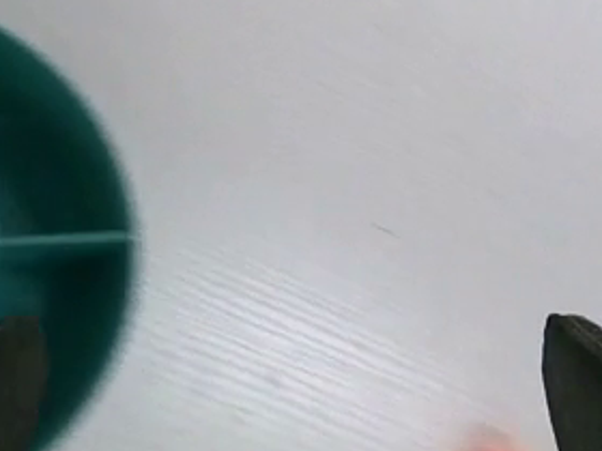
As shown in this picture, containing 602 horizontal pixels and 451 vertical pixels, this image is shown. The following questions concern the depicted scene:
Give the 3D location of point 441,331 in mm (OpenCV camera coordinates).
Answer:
(67, 50, 396)

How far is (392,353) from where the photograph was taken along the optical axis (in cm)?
38.3

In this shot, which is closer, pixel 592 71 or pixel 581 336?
pixel 581 336

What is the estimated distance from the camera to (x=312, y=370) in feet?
1.203

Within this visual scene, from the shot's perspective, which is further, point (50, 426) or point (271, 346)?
point (271, 346)

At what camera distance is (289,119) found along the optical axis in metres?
0.383

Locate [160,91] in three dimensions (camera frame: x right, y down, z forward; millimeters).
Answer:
(-60, -57, 361)

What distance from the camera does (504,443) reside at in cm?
39.9

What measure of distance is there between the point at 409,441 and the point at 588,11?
26.1 cm

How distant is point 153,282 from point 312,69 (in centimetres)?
12.5

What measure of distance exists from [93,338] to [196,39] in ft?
0.536

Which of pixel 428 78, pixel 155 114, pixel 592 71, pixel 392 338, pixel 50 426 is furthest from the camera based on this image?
pixel 592 71

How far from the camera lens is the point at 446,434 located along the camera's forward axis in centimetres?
38.8

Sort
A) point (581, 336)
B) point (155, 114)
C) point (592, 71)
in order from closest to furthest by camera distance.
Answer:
point (581, 336) → point (155, 114) → point (592, 71)

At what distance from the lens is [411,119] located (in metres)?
0.410

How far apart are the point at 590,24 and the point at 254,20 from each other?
20.3 centimetres

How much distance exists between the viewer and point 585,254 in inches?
17.29

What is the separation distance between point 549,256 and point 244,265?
0.545 feet

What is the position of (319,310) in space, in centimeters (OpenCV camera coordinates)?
(0.8, 3.8, 37.2)

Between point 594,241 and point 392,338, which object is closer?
point 392,338

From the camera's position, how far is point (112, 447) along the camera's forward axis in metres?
0.328

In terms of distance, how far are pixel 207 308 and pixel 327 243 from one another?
6.4cm

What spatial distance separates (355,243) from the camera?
15.18 inches
